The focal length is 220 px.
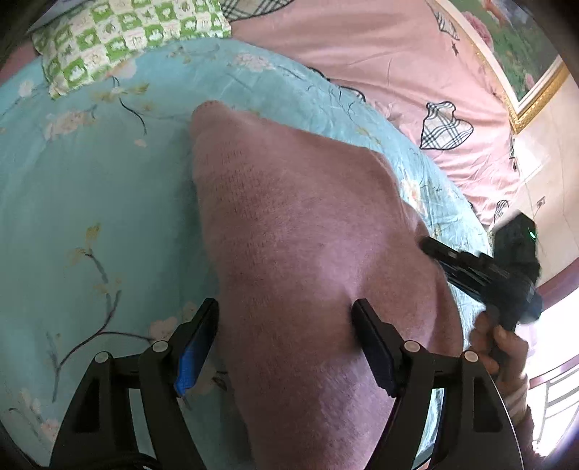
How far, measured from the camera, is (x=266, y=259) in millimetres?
109

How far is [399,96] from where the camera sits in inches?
14.55

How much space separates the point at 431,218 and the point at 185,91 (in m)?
0.472

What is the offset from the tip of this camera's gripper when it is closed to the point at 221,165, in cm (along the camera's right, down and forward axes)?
(-4.1, -8.4, 0.3)

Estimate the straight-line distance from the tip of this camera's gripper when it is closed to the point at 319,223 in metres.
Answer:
0.051

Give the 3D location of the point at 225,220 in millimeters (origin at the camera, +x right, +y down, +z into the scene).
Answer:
(-33, -12, 119)

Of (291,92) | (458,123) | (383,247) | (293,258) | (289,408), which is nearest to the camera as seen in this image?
(289,408)

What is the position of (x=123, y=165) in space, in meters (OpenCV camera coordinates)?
(-0.132, -0.063, 0.139)

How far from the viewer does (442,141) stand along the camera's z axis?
1.504 feet

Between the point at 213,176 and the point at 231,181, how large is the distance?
15 millimetres

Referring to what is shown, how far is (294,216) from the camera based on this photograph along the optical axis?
128 mm

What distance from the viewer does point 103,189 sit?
0.401 ft

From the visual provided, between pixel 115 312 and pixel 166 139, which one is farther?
pixel 166 139

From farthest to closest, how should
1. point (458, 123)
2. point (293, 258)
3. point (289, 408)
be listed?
point (458, 123) → point (293, 258) → point (289, 408)

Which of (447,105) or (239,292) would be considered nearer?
(239,292)

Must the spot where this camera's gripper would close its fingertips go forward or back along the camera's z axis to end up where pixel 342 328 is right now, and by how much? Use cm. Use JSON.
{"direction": "back", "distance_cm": 2.8}

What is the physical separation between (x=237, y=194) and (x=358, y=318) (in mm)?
94

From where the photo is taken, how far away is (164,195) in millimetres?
148

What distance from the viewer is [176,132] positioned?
0.179 metres

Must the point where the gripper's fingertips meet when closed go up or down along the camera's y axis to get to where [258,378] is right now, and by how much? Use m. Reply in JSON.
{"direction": "down", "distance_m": 0.028}

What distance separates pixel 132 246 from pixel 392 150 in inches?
17.56

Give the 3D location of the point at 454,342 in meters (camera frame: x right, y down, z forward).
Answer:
(0.152, 0.091, 0.144)

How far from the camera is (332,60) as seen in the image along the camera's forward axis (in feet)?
1.038

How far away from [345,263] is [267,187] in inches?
2.56

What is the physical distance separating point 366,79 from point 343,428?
51.4 cm

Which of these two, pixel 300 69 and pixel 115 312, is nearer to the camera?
pixel 115 312

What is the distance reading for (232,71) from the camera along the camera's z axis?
24.8 cm
